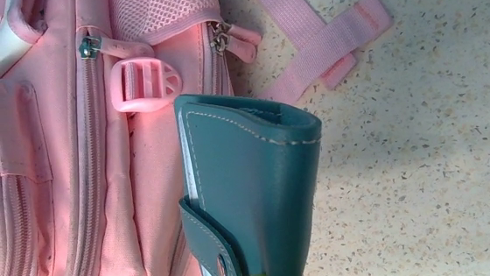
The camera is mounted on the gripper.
Input: Would a small pan to the right move the pink buckle closer to the edge of the picture?
Output: Yes.
Input: Sorting the image centre and the pink buckle by x descending, which comes first, the centre or the object?
Output: The centre.
